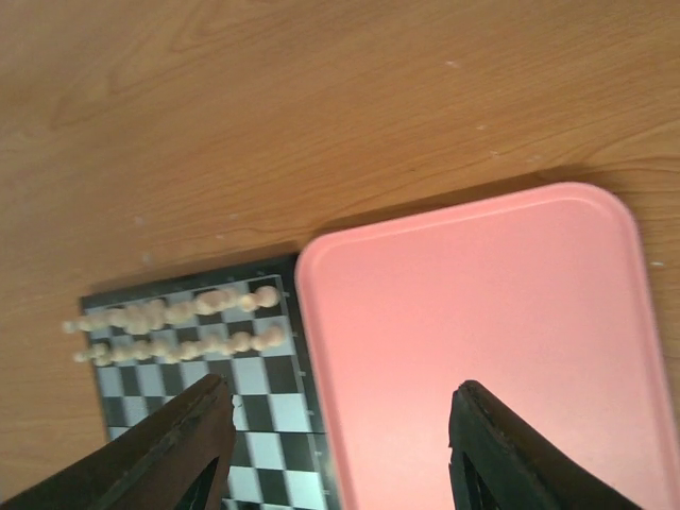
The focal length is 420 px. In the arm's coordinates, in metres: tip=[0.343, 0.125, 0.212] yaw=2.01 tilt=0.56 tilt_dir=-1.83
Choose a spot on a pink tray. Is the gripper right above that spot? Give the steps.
Pink tray: at (515, 292)
Going straight down, the gripper lands at: (478, 279)
Gap right in the image: about 0.023 m
Gap up in the image: about -0.007 m
Image right, in the arm's axes = (cos(yaw), sin(yaw)) = (cos(2.01), sin(2.01)) = (-0.425, 0.905)
Image up, in the arm's axes = (-sin(yaw), cos(yaw)) = (-0.905, -0.425)
Move = gap right * image right + gap up * image up = 0.023 * (-0.425, 0.905) + (-0.007) * (-0.905, -0.425) = (-0.003, 0.024) m
Goal = tip + move = (0.343, 0.125) + (-0.003, 0.024) = (0.340, 0.149) m
Distance to move = sqrt((-0.003)^2 + 0.024^2) = 0.024 m
Lined up (within 0.02 m)? 0.024 >= 0.02, so no
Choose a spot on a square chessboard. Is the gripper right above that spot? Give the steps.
Square chessboard: at (282, 462)
Going straight down, the gripper lands at: (478, 279)
Gap right in the image: about -0.148 m
Gap up in the image: about -0.162 m
Image right, in the arm's axes = (cos(yaw), sin(yaw)) = (cos(2.01), sin(2.01)) = (-0.425, 0.905)
Image up, in the arm's axes = (-sin(yaw), cos(yaw)) = (-0.905, -0.425)
Move = gap right * image right + gap up * image up = -0.148 * (-0.425, 0.905) + (-0.162) * (-0.905, -0.425) = (0.210, -0.065) m
Goal = tip + move = (0.343, 0.125) + (0.210, -0.065) = (0.553, 0.060) m
Distance to move = sqrt(0.210^2 + (-0.065)^2) = 0.220 m
Lined up (within 0.02 m)? 0.220 >= 0.02, so no
